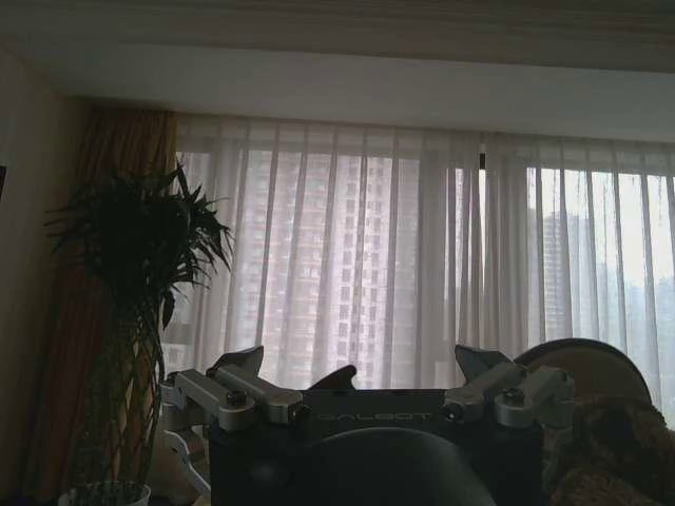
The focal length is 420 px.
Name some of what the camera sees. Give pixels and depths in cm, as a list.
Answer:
- tall plant [138,274]: 174.3 cm

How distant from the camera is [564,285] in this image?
2558mm

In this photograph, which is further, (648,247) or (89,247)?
(648,247)

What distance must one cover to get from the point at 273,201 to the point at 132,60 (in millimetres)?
1038

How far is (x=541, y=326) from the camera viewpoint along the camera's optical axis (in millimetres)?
2513

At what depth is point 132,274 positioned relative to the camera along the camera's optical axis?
5.702 ft

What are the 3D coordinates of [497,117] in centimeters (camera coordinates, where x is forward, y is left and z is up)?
(234.3, -88.8, 79.4)

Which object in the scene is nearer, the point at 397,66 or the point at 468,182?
the point at 397,66

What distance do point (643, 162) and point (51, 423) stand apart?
384.6 centimetres

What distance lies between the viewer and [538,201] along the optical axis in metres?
2.651

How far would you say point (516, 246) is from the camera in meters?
2.599

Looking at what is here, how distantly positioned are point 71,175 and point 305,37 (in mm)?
1615

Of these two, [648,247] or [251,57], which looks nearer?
[251,57]

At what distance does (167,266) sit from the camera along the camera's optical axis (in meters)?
1.790

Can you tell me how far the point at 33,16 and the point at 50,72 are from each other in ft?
1.164

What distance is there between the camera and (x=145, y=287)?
1764 mm

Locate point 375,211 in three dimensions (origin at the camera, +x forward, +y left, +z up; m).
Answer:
(2.598, -0.224, 0.290)

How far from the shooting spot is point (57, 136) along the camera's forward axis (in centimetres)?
227.0
